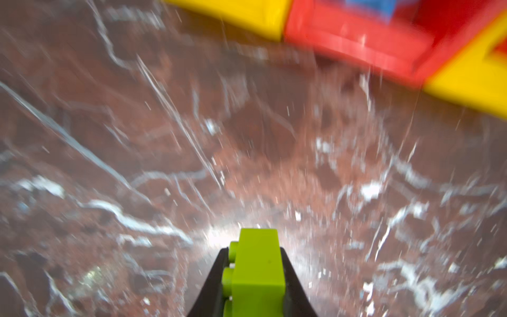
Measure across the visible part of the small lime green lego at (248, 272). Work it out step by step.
Physical size ≈ 2.5 cm
Edges: (223, 272), (283, 272)
Size in pixels = 283 - 223 = 60 px
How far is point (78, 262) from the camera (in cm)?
19.5
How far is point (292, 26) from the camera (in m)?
0.134
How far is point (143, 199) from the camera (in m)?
0.187
